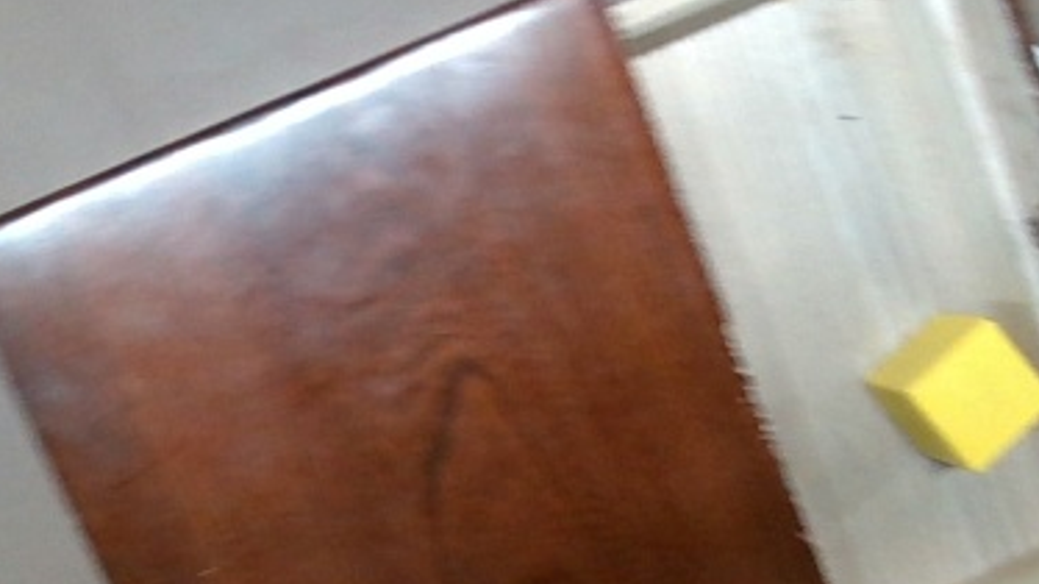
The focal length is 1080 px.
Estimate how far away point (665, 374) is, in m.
0.41
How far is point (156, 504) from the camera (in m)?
0.40
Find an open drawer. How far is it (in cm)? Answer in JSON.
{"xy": [907, 237], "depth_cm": 50.2}
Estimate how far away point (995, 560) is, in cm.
52.5
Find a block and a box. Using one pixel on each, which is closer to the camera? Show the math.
Block: at (962, 390), depth ≈ 46.4 cm
Box: at (434, 515), depth ≈ 41.0 cm
Comparison: 41.0 < 46.4
Closer: box
